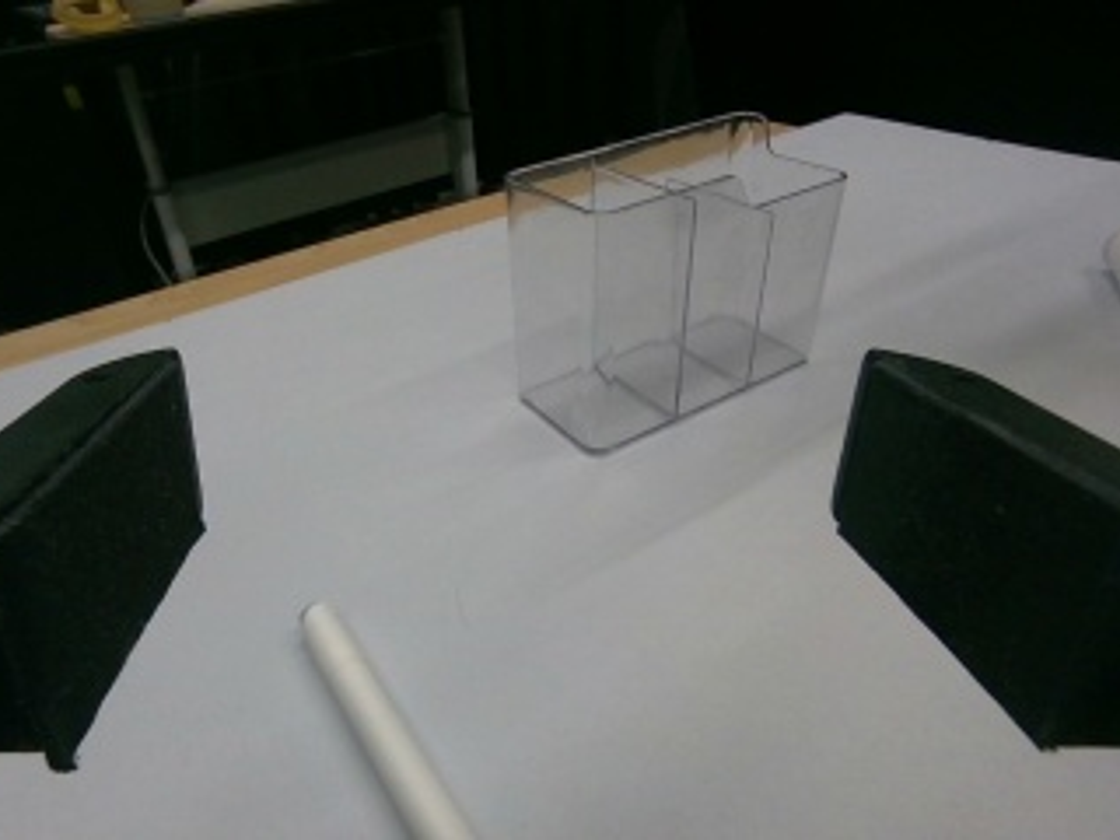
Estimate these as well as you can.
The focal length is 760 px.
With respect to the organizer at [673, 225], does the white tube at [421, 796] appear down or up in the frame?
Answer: down
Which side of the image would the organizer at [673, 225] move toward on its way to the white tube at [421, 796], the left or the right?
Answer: left
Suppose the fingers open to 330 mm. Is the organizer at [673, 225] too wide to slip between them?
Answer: No.
